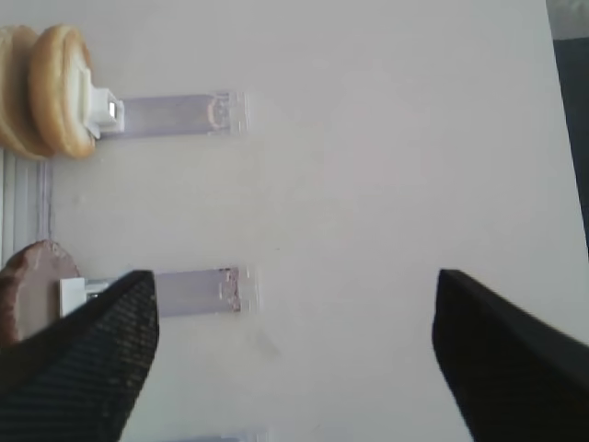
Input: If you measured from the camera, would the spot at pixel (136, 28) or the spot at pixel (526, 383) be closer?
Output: spot at pixel (526, 383)
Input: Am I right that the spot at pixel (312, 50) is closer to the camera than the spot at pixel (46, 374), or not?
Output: No
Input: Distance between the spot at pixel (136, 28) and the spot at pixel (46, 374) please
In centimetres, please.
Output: 38.1
